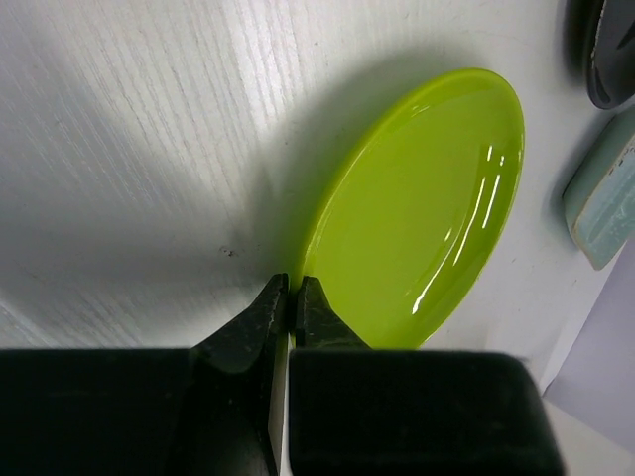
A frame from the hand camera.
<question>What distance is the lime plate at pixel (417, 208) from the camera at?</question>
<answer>0.183 meters.</answer>
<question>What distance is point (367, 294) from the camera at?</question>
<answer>0.189 meters.</answer>
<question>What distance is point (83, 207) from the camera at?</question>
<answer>0.100 meters.</answer>
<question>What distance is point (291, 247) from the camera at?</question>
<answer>0.152 meters.</answer>
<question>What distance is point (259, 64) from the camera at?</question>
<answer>0.109 meters.</answer>
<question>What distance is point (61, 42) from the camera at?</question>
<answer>0.081 meters.</answer>
